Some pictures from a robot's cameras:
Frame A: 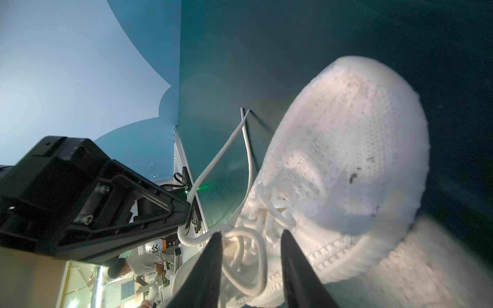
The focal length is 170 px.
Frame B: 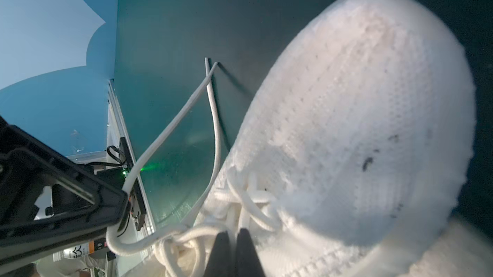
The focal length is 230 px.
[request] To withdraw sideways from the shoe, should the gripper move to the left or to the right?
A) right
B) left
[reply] B
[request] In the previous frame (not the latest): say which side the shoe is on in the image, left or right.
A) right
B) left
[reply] A
